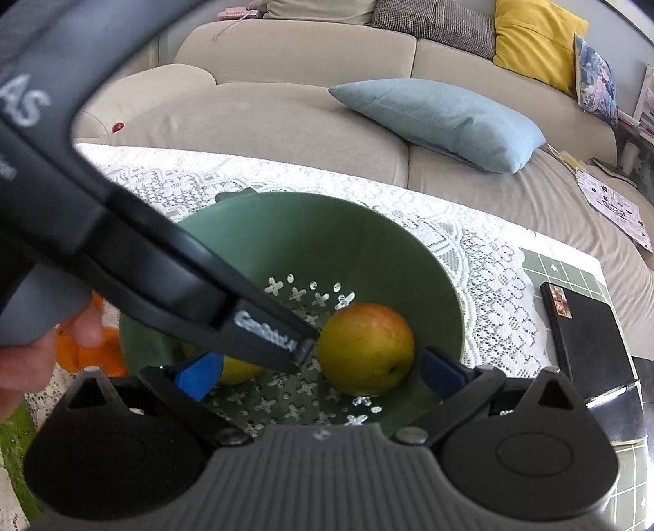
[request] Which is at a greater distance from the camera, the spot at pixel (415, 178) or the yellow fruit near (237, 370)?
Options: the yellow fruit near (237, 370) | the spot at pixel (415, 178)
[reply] the spot at pixel (415, 178)
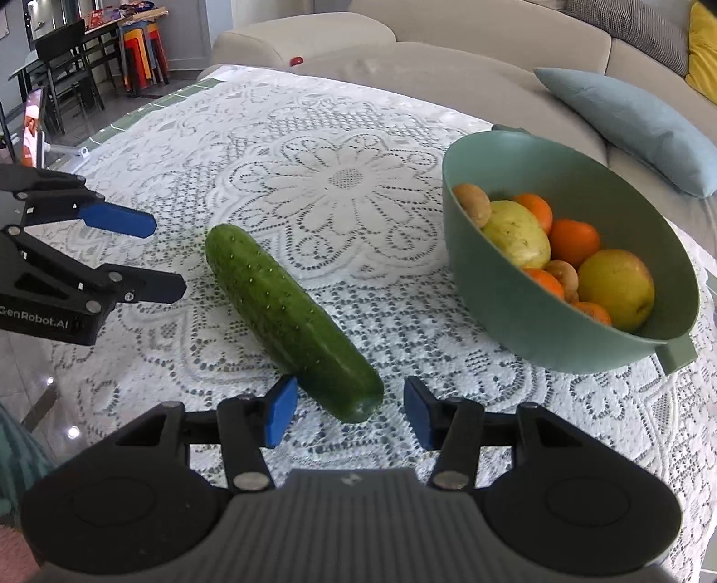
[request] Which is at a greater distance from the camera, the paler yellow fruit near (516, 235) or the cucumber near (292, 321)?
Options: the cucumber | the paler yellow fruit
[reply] the paler yellow fruit
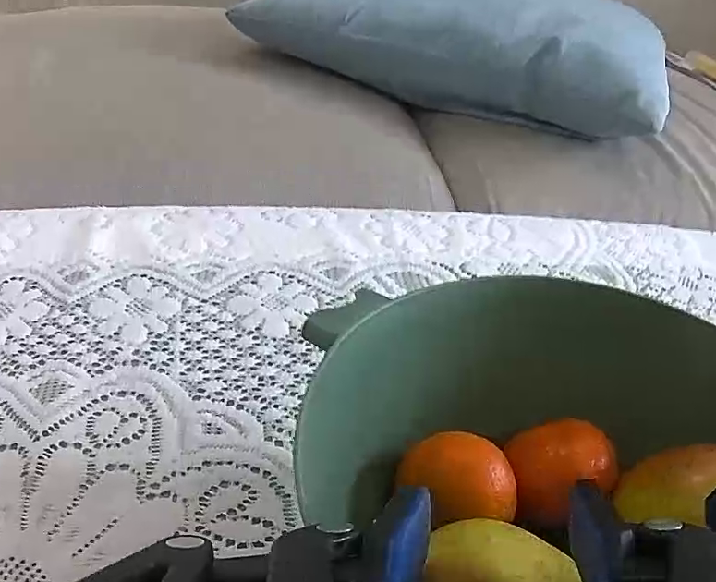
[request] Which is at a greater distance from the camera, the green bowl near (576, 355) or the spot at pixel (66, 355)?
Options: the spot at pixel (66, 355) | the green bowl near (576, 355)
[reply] the spot at pixel (66, 355)
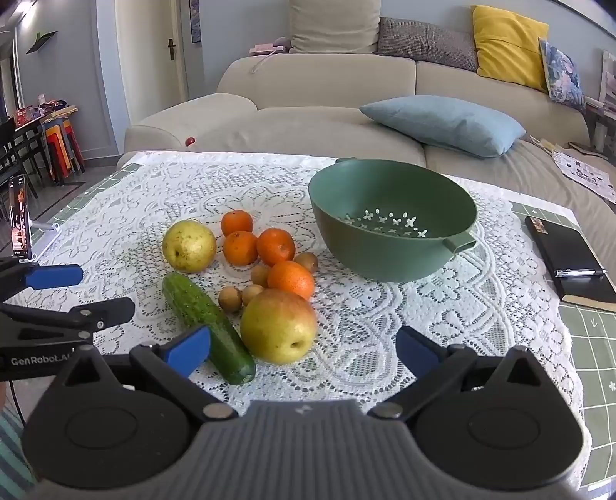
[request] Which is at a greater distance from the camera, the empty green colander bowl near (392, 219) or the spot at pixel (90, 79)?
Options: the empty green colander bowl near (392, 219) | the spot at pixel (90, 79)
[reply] the spot at pixel (90, 79)
